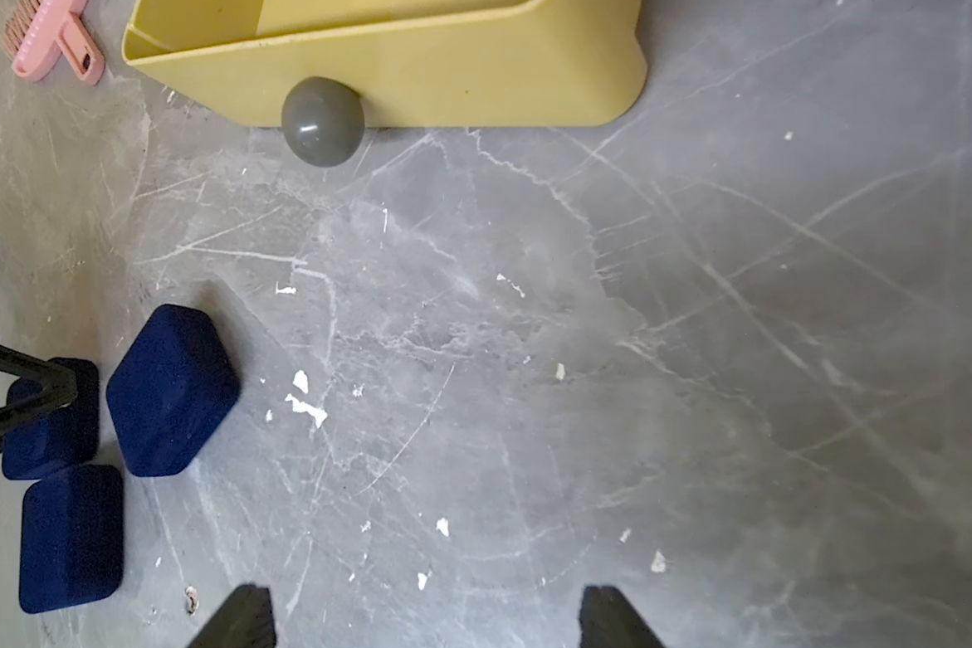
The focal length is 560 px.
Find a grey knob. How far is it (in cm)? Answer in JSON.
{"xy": [324, 115], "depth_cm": 18.9}
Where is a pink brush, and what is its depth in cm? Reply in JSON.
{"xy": [46, 29], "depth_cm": 45.3}
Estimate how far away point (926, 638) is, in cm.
11.5
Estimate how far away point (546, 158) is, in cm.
18.5
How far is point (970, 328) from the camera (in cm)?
12.0
